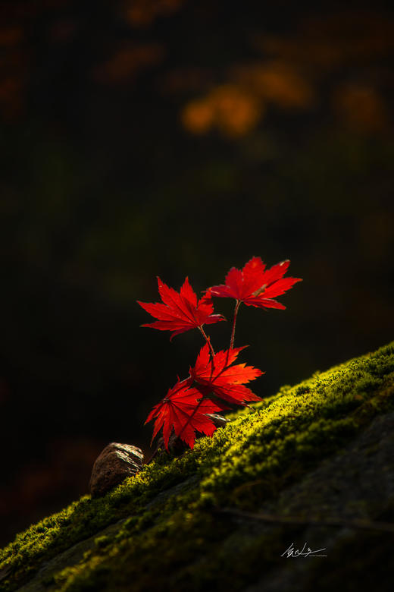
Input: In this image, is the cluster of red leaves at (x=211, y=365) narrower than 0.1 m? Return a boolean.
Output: True
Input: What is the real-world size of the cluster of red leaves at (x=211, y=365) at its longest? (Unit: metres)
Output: 0.126 m.
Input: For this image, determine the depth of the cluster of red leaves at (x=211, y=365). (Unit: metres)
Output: 0.278 m.
